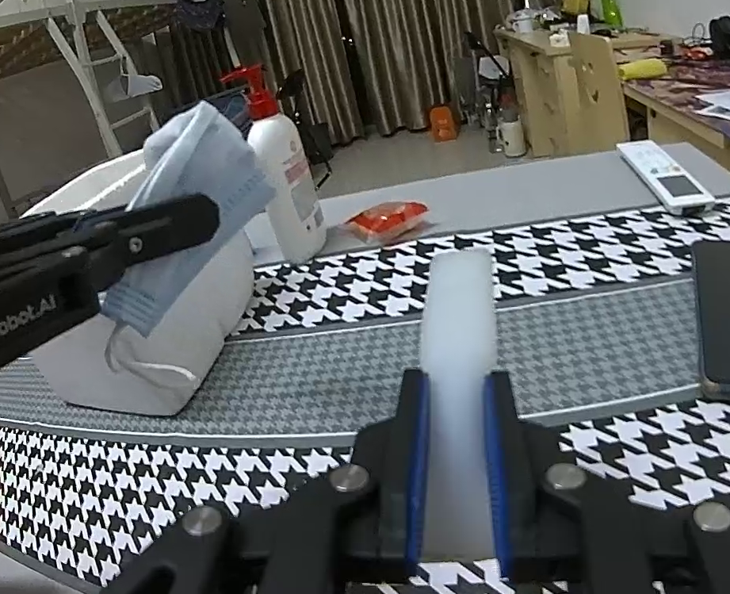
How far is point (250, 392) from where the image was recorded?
1.115ft

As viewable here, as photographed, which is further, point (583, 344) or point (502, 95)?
point (502, 95)

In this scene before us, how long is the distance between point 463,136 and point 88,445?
3364 millimetres

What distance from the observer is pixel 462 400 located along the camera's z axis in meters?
0.118

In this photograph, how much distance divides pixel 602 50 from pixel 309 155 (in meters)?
2.865

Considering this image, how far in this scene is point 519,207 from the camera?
467 millimetres

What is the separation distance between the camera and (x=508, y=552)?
6.7 centimetres

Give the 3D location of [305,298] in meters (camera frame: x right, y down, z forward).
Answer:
(-0.053, 0.002, 0.431)

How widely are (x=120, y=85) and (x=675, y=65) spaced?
7.410 feet

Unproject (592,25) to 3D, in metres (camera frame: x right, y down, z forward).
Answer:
(1.165, -1.450, 2.090)

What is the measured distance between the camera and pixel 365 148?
3.654 meters

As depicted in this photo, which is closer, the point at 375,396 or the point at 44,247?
the point at 44,247

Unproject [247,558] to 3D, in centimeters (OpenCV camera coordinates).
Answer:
(-2.1, 4.3, 7.1)

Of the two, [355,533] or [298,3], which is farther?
[298,3]

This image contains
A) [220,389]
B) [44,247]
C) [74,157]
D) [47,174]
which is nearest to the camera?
[44,247]

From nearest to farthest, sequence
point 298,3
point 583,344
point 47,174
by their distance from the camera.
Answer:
1. point 583,344
2. point 47,174
3. point 298,3

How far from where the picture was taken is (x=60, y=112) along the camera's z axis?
263.3 cm

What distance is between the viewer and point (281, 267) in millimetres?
496

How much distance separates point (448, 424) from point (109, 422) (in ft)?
1.116

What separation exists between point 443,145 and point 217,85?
2.056m

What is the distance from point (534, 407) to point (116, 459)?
291 mm

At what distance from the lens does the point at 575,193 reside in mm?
460

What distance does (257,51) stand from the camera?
11.244 ft
